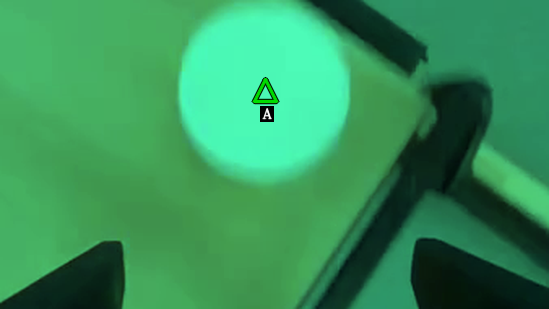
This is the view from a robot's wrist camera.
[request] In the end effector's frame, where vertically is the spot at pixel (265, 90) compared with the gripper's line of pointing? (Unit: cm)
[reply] 3.0 up
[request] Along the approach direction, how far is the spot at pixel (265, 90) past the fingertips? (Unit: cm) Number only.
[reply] 4.0
